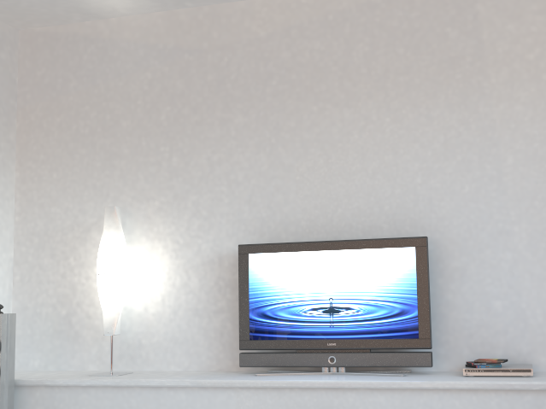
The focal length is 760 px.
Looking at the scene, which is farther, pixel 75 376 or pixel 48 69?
pixel 48 69

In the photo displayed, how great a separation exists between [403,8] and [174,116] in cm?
195

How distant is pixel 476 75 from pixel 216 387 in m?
2.81

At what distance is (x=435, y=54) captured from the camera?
5.43 metres

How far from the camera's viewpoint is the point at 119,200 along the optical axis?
20.1 feet

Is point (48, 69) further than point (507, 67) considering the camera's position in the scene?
Yes

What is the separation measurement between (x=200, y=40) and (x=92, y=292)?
7.12 feet

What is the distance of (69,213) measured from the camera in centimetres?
624

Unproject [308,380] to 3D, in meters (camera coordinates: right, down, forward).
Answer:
(0.22, 1.12, 4.80)

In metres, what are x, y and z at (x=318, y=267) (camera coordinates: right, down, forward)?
(0.32, 0.44, 5.27)

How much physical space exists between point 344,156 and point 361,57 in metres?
0.75

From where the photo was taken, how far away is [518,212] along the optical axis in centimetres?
512

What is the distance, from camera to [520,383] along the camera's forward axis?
4.37 metres

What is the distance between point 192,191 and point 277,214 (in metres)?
0.72

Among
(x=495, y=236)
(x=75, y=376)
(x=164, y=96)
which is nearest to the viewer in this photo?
(x=495, y=236)

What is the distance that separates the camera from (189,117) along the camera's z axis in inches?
236

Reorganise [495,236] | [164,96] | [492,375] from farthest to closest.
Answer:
[164,96]
[495,236]
[492,375]

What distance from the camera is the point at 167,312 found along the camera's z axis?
5.87m

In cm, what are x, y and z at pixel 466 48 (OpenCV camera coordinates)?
(139, -112, 536)

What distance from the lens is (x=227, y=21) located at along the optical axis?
19.7 ft

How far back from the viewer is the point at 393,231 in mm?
5377

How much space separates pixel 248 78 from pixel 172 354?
7.22 ft

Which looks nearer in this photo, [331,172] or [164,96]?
[331,172]
